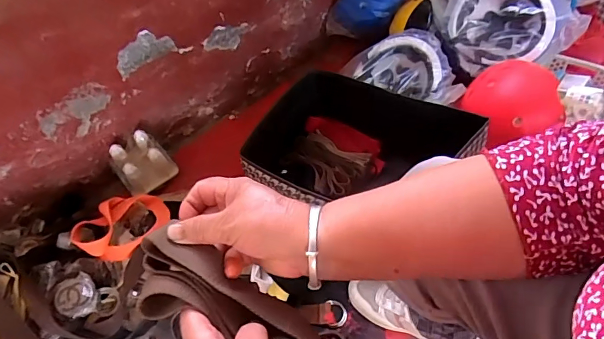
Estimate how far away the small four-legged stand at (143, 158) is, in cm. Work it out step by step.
Endpoints: (126, 138), (162, 184)
Real size ≈ 13.6 cm
Size in the image = sqrt((162 - 126)^2 + (184 - 138)^2) = 58 px
Focal length ≈ 420 px
Depth = focal length * real size / size in the image = 420 * 13.6 / 58 = 98.5 cm
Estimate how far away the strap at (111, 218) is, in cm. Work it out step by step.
Endpoints: (88, 254), (152, 195)
Real size ≈ 16.1 cm
Size in the image = sqrt((152 - 88)^2 + (254 - 195)^2) = 87 px
Depth = focal length * real size / size in the image = 420 * 16.1 / 87 = 77.7 cm
